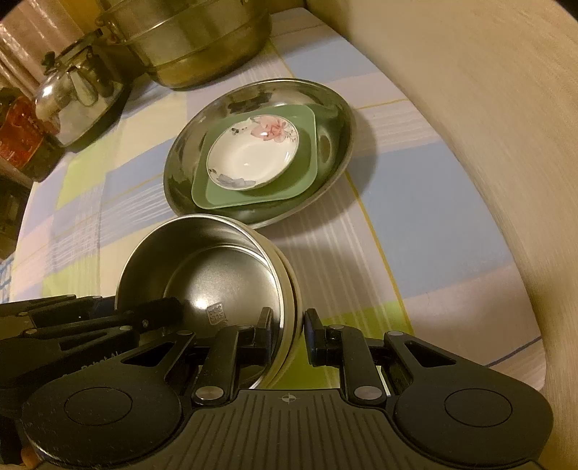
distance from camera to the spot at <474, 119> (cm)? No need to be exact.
It's roughly 18 cm from the lens.

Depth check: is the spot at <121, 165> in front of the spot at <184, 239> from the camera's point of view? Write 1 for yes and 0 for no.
0

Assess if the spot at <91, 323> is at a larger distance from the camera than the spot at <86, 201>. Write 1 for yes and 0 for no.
0

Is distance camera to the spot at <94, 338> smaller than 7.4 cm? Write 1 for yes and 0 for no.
0

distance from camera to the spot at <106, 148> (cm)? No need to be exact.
Its depth is about 42 cm.

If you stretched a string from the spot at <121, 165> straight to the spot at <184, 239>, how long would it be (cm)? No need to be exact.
Around 33 cm.

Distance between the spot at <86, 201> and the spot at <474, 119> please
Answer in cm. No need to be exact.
About 56 cm apart.

